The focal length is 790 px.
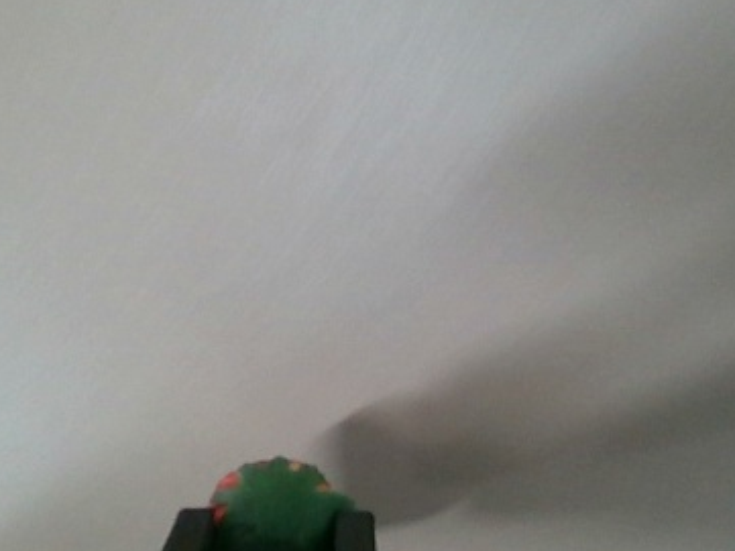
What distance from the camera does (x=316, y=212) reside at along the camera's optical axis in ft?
0.584

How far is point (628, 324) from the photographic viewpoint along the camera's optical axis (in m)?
0.161

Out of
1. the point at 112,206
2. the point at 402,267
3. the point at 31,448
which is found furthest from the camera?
the point at 31,448

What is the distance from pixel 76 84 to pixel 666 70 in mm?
134

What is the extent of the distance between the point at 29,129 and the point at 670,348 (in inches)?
6.31

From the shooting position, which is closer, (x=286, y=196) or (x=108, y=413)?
(x=286, y=196)

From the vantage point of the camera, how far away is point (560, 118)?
15.6 centimetres

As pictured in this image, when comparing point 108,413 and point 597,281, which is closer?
point 597,281

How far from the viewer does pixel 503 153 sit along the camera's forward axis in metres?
0.161

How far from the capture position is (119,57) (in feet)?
0.604

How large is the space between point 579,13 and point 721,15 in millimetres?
25

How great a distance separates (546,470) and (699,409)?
0.113 feet

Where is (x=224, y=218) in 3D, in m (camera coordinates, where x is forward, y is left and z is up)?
(0.186, 0.034, 0.014)

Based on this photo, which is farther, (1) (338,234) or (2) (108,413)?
(2) (108,413)

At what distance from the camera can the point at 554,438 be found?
0.172 meters

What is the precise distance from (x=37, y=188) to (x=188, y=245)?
0.151 feet

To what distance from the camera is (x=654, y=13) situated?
0.146 meters

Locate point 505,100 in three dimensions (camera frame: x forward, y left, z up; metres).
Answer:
(0.158, -0.027, 0.035)

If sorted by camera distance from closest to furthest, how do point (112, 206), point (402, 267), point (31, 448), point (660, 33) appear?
point (660, 33) → point (402, 267) → point (112, 206) → point (31, 448)

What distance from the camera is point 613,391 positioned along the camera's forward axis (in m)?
0.166

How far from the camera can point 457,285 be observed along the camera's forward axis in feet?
0.561

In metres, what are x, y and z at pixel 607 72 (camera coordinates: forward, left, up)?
(0.151, -0.045, 0.039)

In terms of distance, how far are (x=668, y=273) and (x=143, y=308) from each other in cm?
12.4
